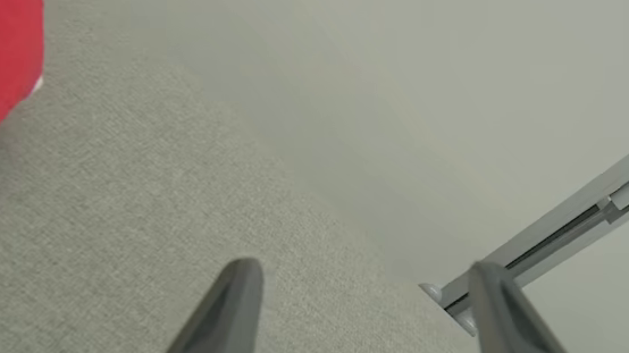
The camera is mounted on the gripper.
The surface at 2,13 and the surface at 342,317 sit about 21.2 centimeters from each other.
The 3D distance between the surface at 277,34 and the surface at 442,44 comes to 18.8 centimeters.
Measured point to point, the surface at 108,106 and the surface at 395,5 are 39.7 centimeters apart.
In terms of distance to the camera, between the surface at 414,244 and the surface at 108,106 the larger belongs to the surface at 414,244.
The surface at 342,317 sits 31.5 centimeters from the camera.
The surface at 277,34 has a depth from the camera of 66.7 centimeters.
